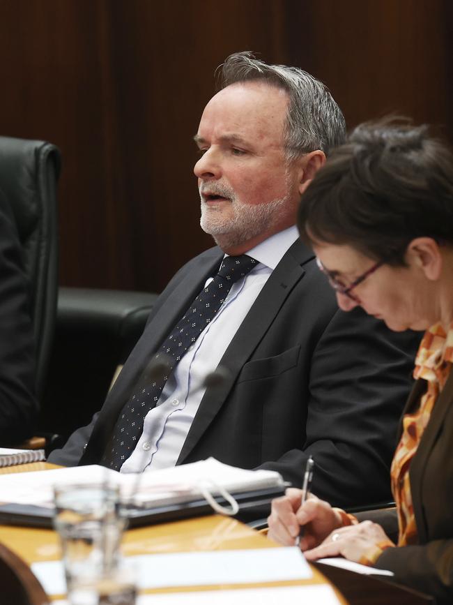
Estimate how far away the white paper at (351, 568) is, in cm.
720.2
